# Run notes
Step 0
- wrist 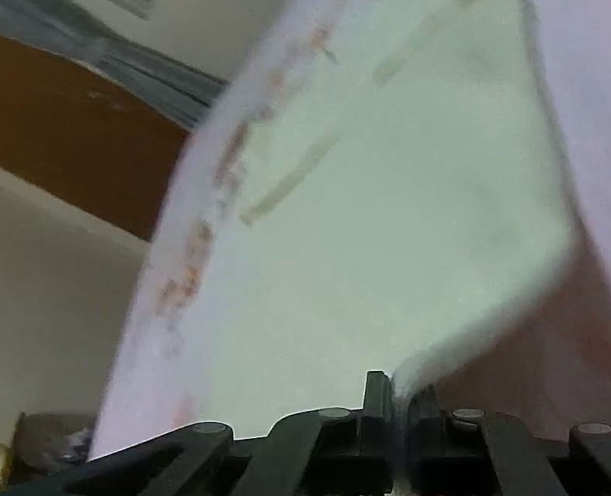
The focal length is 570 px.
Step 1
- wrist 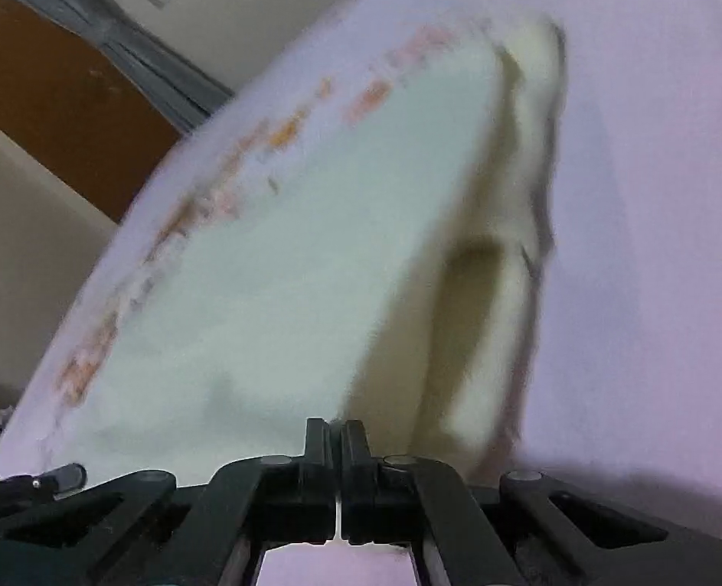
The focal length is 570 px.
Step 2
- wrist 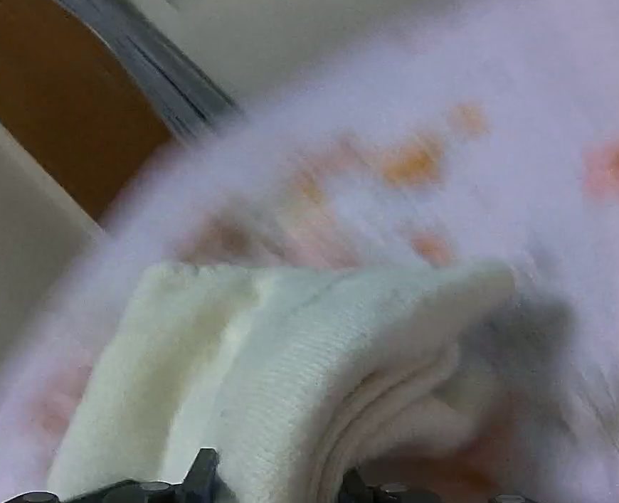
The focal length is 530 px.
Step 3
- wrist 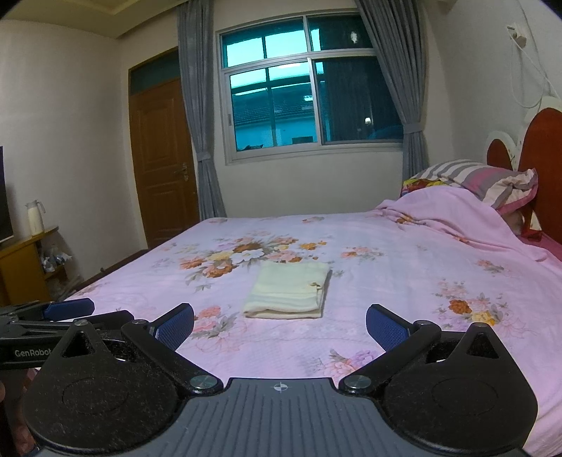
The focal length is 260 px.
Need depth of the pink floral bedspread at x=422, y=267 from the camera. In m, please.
Around 0.71 m.
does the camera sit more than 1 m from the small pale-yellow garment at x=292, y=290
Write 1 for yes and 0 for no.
0
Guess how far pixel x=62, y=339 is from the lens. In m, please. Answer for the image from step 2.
Around 0.71 m.
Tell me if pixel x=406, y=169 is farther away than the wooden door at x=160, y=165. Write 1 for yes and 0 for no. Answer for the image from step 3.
0
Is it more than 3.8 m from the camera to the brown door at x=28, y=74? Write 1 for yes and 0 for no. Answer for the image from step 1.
0
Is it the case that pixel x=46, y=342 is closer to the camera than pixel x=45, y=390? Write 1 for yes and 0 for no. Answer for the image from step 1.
0
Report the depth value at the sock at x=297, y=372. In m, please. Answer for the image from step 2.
Around 0.12 m.
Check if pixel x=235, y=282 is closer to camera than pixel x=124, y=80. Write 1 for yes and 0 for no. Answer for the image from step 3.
1
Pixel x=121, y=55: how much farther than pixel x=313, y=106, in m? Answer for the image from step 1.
Around 1.27 m.
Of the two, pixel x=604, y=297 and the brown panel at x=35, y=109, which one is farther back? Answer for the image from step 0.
The brown panel at x=35, y=109.
